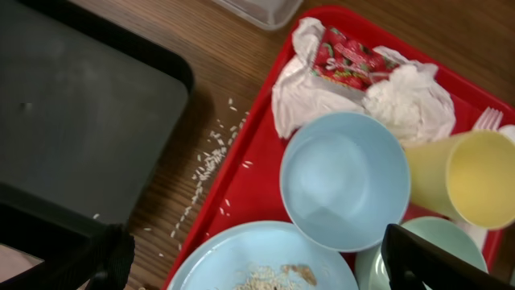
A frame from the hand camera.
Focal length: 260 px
The gripper needs to line up with the yellow cup seen at (462, 166); what side-to-side move does that take? Answer in a sentence.
Answer:
To be in line with the yellow cup seen at (462, 166), the fingertips should slide 19.9 cm to the right.
Would the red tray seen at (244, 185) remain out ahead of the end effector after it moves 7 cm forward?
Answer:
yes
Advance the TCP 6.3 cm along its approach direction: would it remain short of the yellow cup seen at (462, 166)?
Answer:
yes
